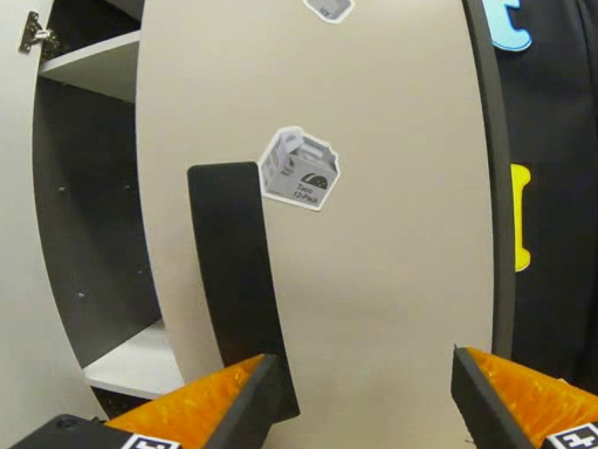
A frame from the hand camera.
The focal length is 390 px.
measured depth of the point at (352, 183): 27.0 cm
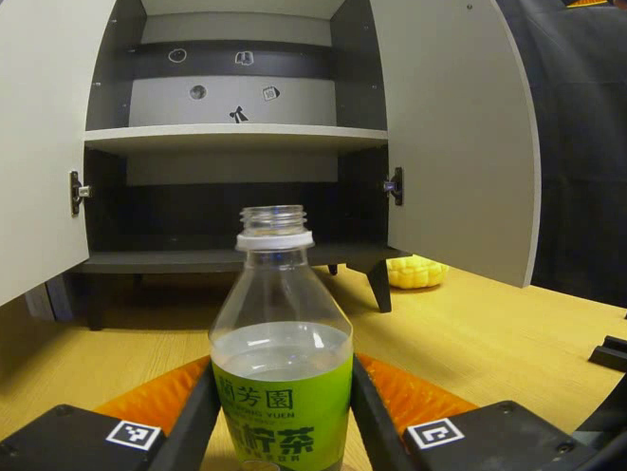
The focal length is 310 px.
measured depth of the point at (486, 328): 41.8 cm
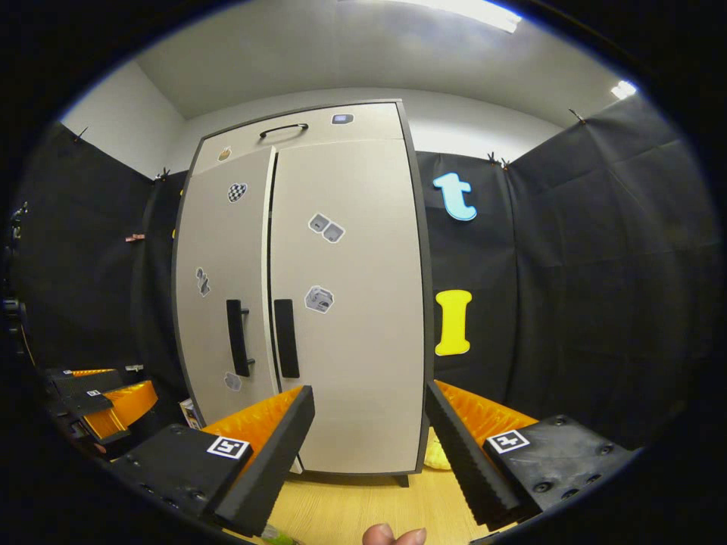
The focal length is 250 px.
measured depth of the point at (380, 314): 36.6 cm
